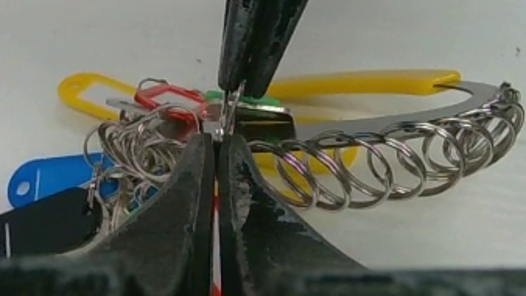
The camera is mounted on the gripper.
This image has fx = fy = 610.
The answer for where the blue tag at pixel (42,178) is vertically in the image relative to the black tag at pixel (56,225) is up.
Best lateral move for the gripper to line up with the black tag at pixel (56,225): left.
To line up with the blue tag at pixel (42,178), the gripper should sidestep left.
